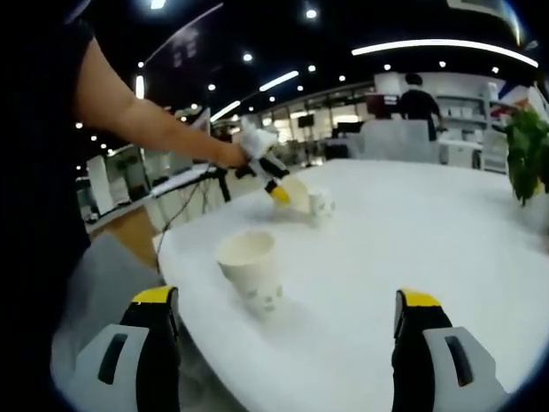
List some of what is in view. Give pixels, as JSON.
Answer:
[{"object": "plant", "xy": [532, 143]}]

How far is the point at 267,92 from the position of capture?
4.990 metres

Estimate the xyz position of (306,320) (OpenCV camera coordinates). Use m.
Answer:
(0.039, 0.145, 0.203)

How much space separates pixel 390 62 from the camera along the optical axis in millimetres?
2920

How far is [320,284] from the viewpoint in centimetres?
25.9

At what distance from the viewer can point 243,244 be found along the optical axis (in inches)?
9.21

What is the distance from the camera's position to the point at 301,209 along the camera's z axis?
0.467 metres

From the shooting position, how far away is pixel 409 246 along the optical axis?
27.4 centimetres

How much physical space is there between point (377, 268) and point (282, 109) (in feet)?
18.861

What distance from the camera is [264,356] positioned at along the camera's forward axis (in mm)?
163

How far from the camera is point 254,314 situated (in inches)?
9.02

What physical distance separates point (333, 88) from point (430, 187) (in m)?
5.468

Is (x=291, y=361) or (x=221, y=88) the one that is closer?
(x=291, y=361)

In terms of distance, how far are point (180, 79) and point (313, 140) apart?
5139 millimetres

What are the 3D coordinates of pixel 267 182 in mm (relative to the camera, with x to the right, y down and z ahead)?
(-15, -55, 432)

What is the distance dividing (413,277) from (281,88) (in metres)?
5.978

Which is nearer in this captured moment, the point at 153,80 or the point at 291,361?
the point at 291,361

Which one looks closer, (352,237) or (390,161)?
(352,237)
